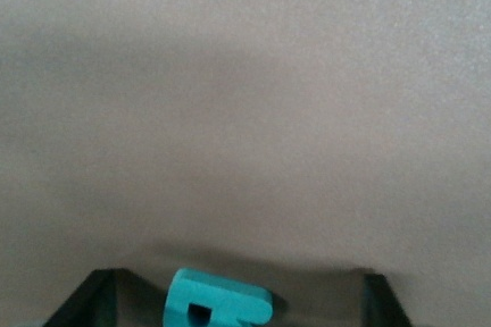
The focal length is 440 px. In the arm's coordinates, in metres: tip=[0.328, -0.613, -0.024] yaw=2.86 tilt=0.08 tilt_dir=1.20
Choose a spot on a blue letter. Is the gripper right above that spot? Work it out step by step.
Blue letter: at (211, 310)
Going straight down, the gripper lands at: (239, 297)
Offset right in the image ~ -0.007 m
Offset up in the image ~ 0.010 m (as if seen from straight overhead; perspective puts the point's pixel below the landing spot)
Image right, in the arm's axes = (cos(yaw), sin(yaw)) = (cos(2.86), sin(2.86)) = (-0.961, 0.278)
Image up, in the arm's axes = (-sin(yaw), cos(yaw)) = (-0.278, -0.961)
Move = offset right * image right + offset up * image up = -0.007 * (-0.961, 0.278) + 0.010 * (-0.278, -0.961) = (0.004, -0.012) m
Target = tip + move = (0.328, -0.613) + (0.004, -0.012) = (0.332, -0.625) m
Length of the move = sqrt(0.004**2 + (-0.012)**2) = 0.013 m
Lined up (within 0.02 m)? 0.013 < 0.02, so yes
